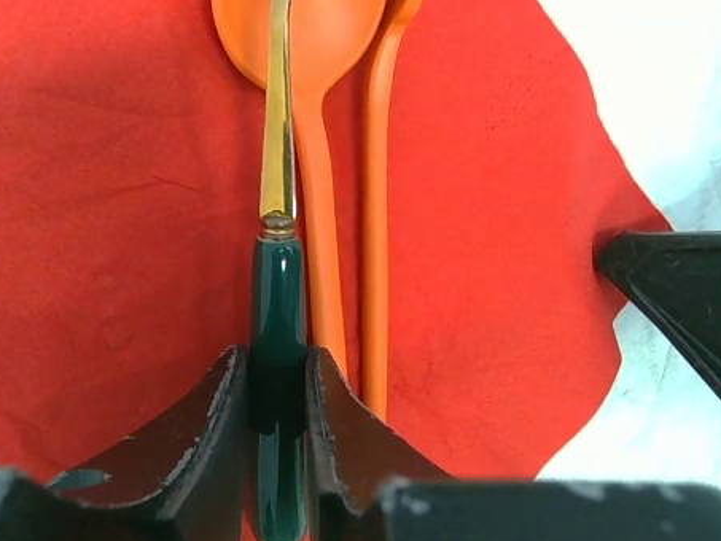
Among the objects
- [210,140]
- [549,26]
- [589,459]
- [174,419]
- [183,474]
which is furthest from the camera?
[589,459]

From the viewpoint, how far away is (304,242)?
15.1 centimetres

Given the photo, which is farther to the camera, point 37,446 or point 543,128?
point 543,128

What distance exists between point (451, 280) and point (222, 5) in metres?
0.10

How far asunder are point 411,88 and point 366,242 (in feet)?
0.14

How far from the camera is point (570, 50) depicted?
189 millimetres

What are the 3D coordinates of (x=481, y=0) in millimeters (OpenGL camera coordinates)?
(31, 71, -169)

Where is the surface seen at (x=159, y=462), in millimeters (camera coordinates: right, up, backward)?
(-26, -25, -78)

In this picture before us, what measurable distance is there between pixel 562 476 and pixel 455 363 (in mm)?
72

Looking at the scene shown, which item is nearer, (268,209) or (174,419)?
(174,419)

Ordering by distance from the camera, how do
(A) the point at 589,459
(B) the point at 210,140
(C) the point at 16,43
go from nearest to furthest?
(C) the point at 16,43 → (B) the point at 210,140 → (A) the point at 589,459

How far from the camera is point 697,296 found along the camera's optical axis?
187 millimetres

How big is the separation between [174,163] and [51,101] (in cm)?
2.7

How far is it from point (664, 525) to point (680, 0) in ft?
0.72

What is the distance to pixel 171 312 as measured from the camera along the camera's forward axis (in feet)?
0.46

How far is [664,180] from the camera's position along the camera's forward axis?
0.727ft

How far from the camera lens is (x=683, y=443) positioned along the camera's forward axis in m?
0.26

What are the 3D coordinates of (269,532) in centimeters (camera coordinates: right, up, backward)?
(-2.1, -6.0, -14.1)

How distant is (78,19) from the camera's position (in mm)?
120

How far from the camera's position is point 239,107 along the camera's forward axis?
0.14 meters

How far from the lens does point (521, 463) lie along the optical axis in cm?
21.0

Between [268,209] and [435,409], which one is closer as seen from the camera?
[268,209]
